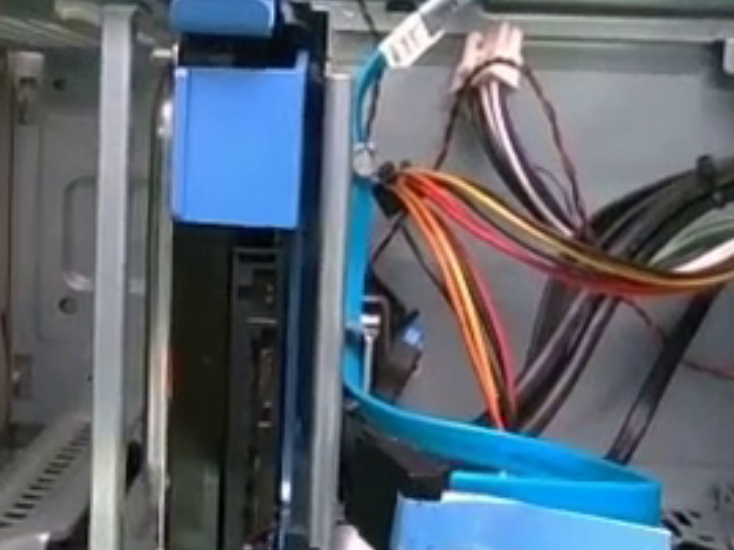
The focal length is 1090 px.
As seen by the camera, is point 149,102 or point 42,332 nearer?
point 149,102

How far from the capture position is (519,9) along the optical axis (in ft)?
1.05

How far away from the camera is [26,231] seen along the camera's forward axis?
1.080 feet

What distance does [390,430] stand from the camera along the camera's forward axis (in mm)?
237

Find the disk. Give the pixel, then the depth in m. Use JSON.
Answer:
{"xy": [228, 357], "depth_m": 0.187}

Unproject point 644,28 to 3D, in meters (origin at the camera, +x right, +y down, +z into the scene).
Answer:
(0.079, -0.071, 0.322)

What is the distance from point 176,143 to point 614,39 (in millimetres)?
185

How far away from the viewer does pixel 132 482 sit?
0.20 meters

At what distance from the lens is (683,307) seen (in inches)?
13.28

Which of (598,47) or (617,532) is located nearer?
(617,532)

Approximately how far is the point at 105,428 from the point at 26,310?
159 millimetres

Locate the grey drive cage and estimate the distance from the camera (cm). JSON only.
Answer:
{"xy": [6, 521], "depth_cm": 23.6}

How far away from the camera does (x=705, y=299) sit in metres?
0.34

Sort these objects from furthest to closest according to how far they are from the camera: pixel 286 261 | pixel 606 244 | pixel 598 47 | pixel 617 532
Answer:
pixel 598 47
pixel 606 244
pixel 286 261
pixel 617 532

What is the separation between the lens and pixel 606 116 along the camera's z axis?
1.070 feet

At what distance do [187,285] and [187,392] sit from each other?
0.02m

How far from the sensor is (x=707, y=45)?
32.4cm

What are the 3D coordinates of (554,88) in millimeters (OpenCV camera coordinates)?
(54, -54, 324)

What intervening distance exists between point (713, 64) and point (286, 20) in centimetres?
18.6
